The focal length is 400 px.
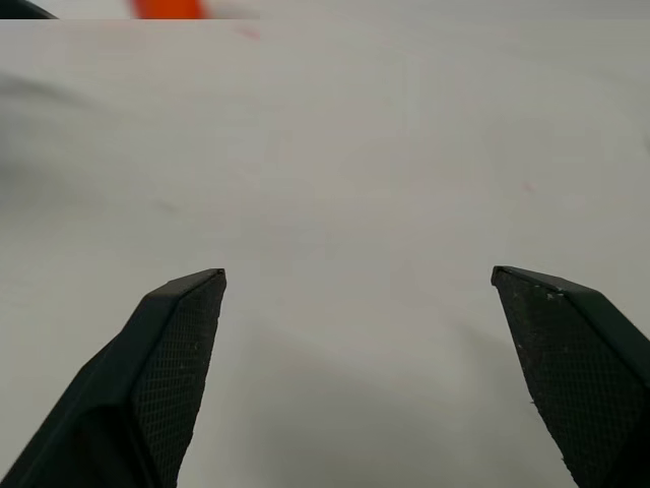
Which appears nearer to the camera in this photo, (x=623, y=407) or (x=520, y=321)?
(x=623, y=407)

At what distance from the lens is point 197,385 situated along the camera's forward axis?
80 mm

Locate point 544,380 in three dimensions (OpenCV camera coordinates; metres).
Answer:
(0.045, 0.027, 0.079)

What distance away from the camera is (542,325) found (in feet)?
0.263

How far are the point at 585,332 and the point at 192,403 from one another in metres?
0.072

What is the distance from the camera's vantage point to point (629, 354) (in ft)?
0.198

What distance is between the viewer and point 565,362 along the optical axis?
0.073m

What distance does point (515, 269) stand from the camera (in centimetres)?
9.5

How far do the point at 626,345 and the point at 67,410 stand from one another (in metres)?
0.084

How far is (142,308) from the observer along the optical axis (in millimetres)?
71

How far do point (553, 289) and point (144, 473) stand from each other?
3.12 inches

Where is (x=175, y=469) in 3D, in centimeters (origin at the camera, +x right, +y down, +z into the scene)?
(-2.5, 3.9, 6.9)

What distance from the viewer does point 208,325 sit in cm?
8.9

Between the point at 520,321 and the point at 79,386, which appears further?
the point at 520,321

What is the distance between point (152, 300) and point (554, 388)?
0.254 feet

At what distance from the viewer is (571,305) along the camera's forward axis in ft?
0.234

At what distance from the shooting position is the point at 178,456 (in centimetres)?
6.9

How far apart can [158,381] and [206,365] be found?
23 millimetres

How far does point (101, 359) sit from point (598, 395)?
3.13 inches

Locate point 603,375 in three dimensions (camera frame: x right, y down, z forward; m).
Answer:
(0.045, 0.021, 0.063)
